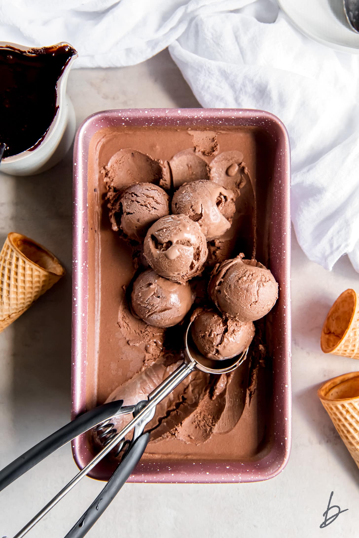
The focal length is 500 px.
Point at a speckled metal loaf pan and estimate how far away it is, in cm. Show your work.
Pixel: (276, 324)
Opposite edges: (181, 108), (200, 480)
Apparent size = √((200 − 181)² + (480 − 108)²) = 372 px
Physical size ≈ 24.9 cm
Depth = focal length × physical size / apparent size = 500 × 24.9 / 372 = 33.5 cm
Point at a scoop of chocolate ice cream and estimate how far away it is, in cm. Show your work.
Pixel: (243, 289)
Opposite edges: (211, 274), (274, 303)
Apparent size = √((274 − 211)² + (303 − 274)²) = 69 px
Physical size ≈ 4.4 cm
Depth = focal length × physical size / apparent size = 500 × 4.4 / 69 = 31.9 cm
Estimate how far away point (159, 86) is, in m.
0.40
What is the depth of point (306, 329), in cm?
39.5
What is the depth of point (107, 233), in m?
0.35
